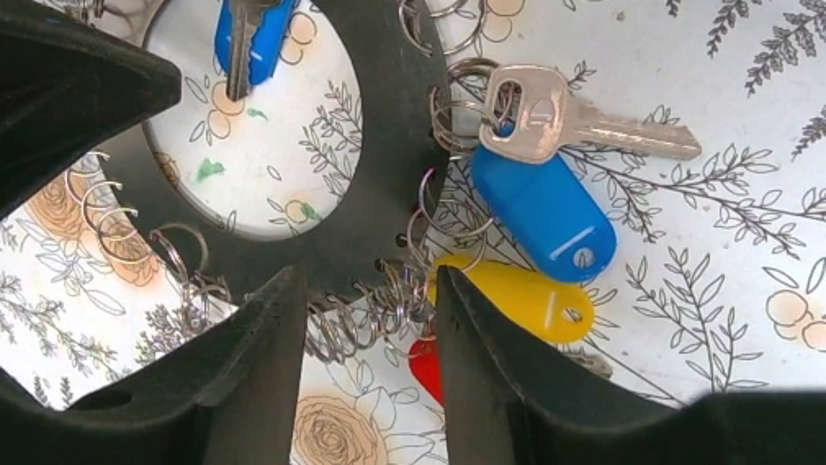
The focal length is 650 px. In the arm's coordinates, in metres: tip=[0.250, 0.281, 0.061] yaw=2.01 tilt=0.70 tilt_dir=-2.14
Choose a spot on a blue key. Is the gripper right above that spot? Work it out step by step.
Blue key: at (540, 202)
Where the gripper would land: (433, 223)
Gap right in the image ≈ 0.031 m
Gap up in the image ≈ 0.012 m
Image right, in the arm's axes = (cos(yaw), sin(yaw)) = (cos(2.01), sin(2.01)) = (-0.425, 0.905)
Image up, in the arm's axes = (-sin(yaw), cos(yaw)) = (-0.905, -0.425)
Move = gap right × image right + gap up × image up = 0.031 × (-0.425, 0.905) + 0.012 × (-0.905, -0.425) = (-0.024, 0.023) m
New position = tip + move = (0.250, 0.281) + (-0.024, 0.023) = (0.226, 0.304) m
Distance to move = √((-0.024)² + 0.023²) = 0.033 m
Lined up (within 0.02 m)? 0.033 ≥ 0.02, so no
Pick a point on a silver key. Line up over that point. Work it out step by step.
Silver key: at (555, 120)
Where the gripper would land: (433, 223)
Gap right in the image ≈ 0.033 m
Gap up in the image ≈ 0.033 m
Image right, in the arm's axes = (cos(yaw), sin(yaw)) = (cos(2.01), sin(2.01)) = (-0.425, 0.905)
Image up, in the arm's axes = (-sin(yaw), cos(yaw)) = (-0.905, -0.425)
Move = gap right × image right + gap up × image up = 0.033 × (-0.425, 0.905) + 0.033 × (-0.905, -0.425) = (-0.044, 0.016) m
New position = tip + move = (0.250, 0.281) + (-0.044, 0.016) = (0.206, 0.297) m
Distance to move = √((-0.044)² + 0.016²) = 0.047 m
Lined up already (within 0.02 m)? 0.047 ≥ 0.02, so no
